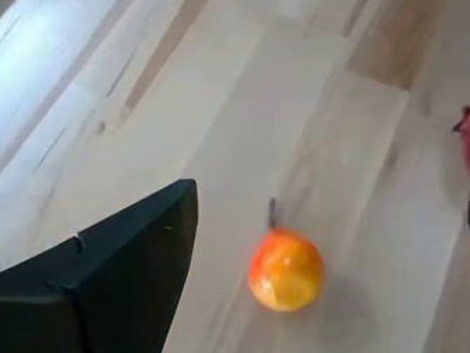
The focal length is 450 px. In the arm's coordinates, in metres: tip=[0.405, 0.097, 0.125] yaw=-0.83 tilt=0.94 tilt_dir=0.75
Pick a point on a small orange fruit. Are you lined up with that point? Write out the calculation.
Small orange fruit: at (285, 271)
Going straight down, the gripper lands at: (323, 309)
Offset right in the picture ~ -0.016 m
Offset up in the picture ~ 0.009 m
Picture right, in the arm's axes = (cos(yaw), sin(yaw)) = (cos(-0.83), sin(-0.83)) = (0.675, -0.738)
Picture up, in the arm's axes = (-sin(yaw), cos(yaw)) = (0.738, 0.675)
Move = offset right * picture right + offset up * picture up = -0.016 * (0.675, -0.738) + 0.009 * (0.738, 0.675) = (-0.004, 0.018) m
New position = tip + move = (0.405, 0.097) + (-0.004, 0.018) = (0.401, 0.115) m
Length of the move = sqrt((-0.004)**2 + 0.018**2) = 0.018 m
Lined up (within 0.02 m)? 0.018 < 0.02, so yes
